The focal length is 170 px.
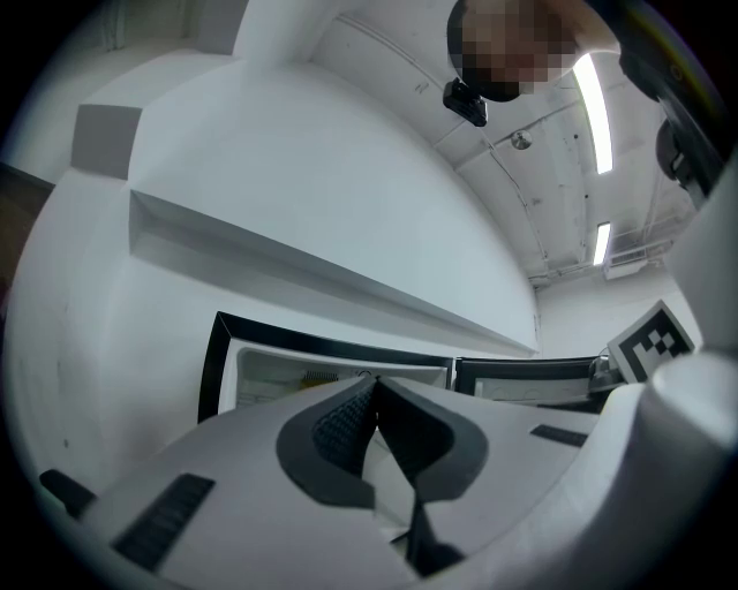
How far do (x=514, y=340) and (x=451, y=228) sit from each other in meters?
1.446

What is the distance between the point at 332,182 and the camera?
57.5 cm

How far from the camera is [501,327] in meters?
1.279

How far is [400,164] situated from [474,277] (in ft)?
2.875

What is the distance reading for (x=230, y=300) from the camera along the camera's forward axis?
1.477 ft

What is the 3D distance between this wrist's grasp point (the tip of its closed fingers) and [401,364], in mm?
174

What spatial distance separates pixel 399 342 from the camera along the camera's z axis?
0.808m

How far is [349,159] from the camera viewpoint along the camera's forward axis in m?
0.651

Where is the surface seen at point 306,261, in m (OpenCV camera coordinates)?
(-0.207, -0.104, 0.529)

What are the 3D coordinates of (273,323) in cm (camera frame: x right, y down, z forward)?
(-31.5, 9.6, 51.6)

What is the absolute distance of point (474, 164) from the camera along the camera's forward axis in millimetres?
1339

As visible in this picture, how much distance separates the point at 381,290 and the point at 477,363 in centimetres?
45.9

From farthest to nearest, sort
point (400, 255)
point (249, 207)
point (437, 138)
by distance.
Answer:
point (437, 138)
point (400, 255)
point (249, 207)

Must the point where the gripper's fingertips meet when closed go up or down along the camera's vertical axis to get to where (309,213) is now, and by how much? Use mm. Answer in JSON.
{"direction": "up", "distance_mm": 304}

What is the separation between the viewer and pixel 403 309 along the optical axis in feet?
2.830

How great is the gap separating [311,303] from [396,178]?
2.492 feet

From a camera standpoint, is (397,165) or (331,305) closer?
(331,305)

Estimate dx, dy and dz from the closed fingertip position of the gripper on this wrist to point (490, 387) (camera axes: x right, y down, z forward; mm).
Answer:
(207, 117, 145)

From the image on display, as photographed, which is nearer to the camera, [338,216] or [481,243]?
[338,216]

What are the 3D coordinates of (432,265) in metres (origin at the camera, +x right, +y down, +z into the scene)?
(0.304, -0.138, 0.826)

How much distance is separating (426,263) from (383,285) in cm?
29.4

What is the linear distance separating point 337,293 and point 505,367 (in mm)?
578

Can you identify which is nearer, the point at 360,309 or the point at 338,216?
the point at 338,216

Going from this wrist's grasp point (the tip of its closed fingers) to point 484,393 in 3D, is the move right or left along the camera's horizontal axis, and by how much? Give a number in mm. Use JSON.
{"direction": "right", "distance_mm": 196}

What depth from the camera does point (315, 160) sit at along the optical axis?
1.796 ft

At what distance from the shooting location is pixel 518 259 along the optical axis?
7.773ft

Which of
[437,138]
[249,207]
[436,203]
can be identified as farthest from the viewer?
[437,138]
